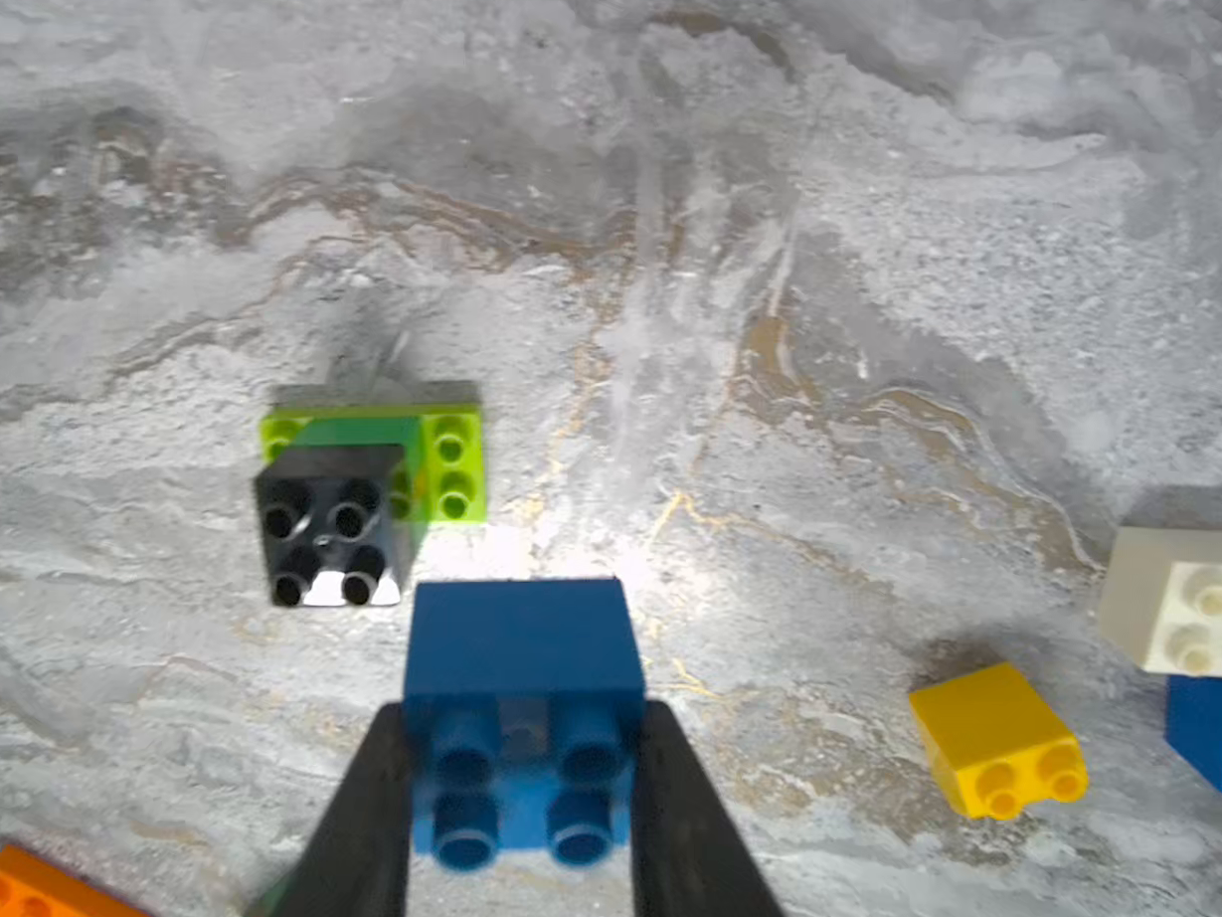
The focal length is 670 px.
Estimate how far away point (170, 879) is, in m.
0.245
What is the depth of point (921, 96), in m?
0.170
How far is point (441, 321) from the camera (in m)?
0.190
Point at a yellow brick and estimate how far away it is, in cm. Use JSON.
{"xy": [1006, 754], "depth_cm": 18.1}
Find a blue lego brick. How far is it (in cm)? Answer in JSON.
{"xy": [522, 708], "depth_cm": 8.6}
